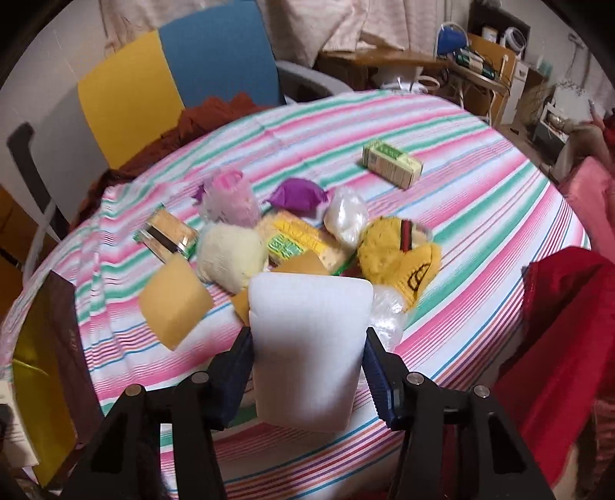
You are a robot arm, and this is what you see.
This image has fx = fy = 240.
**Question:** Where along the depth axis is point (184, 250), counting from the camera?
**Answer:** Around 9.0 in.

**Question:** I wonder if point (305, 352) is further away from the camera than point (457, 315).
**Answer:** No.

**Question:** I'd like to know the distance between point (351, 193) and the striped cloth at (481, 239).
**Answer:** 6.2 in or so.

